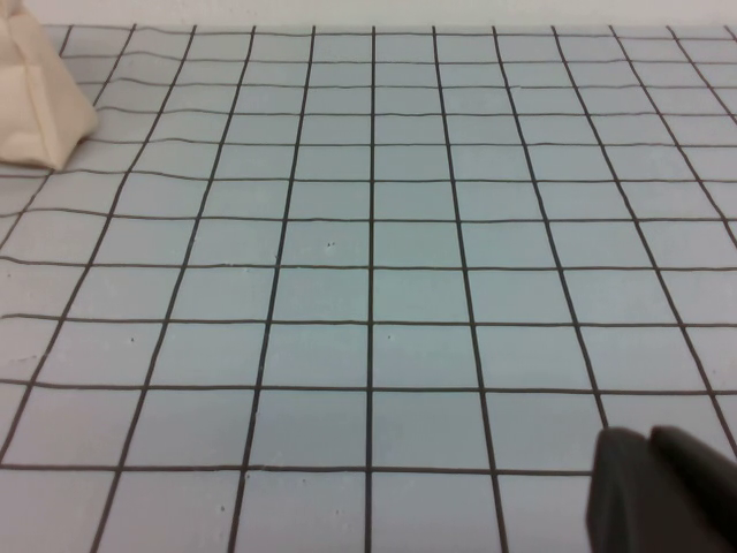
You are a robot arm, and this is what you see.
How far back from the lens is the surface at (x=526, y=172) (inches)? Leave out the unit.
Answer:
20.5
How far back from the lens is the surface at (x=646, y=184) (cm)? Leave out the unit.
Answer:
51.2
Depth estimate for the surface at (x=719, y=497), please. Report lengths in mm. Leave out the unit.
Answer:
92
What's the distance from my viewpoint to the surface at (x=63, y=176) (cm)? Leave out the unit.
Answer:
50.2
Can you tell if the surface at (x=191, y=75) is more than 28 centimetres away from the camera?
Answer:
Yes.
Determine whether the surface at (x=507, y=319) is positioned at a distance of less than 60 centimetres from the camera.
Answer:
Yes.
